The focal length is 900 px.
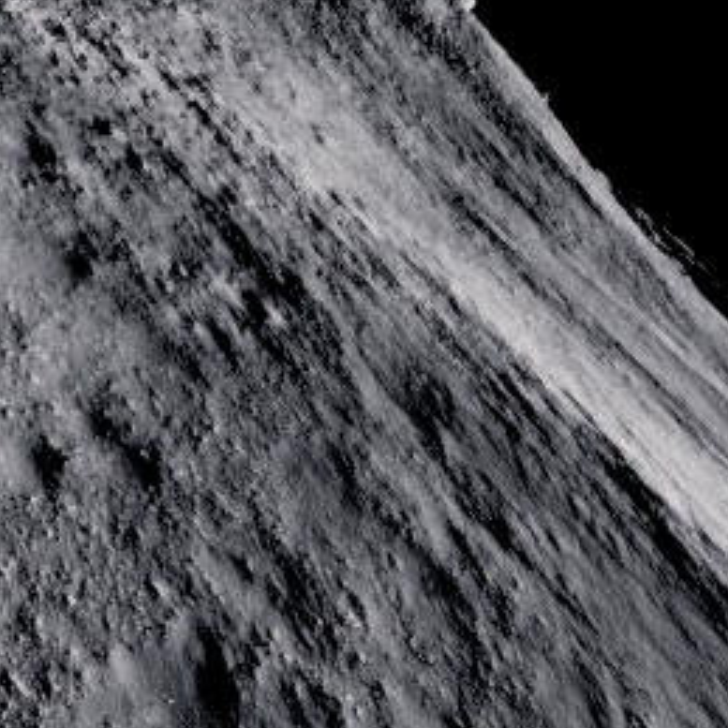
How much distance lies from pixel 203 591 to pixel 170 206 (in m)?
7.83

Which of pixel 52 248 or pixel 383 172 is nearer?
pixel 52 248

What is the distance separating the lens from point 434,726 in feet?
28.8

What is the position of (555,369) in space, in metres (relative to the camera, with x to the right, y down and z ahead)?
(5.31, 0.13, 24.53)

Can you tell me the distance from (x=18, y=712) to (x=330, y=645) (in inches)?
127

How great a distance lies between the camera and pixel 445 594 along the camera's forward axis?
34.9 ft

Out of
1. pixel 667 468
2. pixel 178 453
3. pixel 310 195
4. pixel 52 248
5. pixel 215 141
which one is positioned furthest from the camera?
pixel 667 468

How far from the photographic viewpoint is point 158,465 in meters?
8.99

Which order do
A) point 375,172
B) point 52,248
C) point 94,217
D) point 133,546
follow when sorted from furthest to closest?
point 375,172, point 94,217, point 52,248, point 133,546

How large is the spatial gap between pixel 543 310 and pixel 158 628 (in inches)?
1074

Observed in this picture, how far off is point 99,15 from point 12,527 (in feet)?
61.2

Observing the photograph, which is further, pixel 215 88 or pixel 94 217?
pixel 215 88

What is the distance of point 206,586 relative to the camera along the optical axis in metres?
8.16

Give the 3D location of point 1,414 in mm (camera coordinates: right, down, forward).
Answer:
(-3164, 435, 8062)

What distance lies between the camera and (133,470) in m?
8.68

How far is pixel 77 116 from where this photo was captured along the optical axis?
1478 cm

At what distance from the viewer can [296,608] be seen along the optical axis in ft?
28.7

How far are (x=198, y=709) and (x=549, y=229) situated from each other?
170 ft

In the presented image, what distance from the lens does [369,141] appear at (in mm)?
37582

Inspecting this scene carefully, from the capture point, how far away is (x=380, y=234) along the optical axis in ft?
77.8

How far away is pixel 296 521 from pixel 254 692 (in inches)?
96.2

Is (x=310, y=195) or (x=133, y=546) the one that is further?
(x=310, y=195)

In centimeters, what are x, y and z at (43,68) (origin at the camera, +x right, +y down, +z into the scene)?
(-546, -508, 1558)
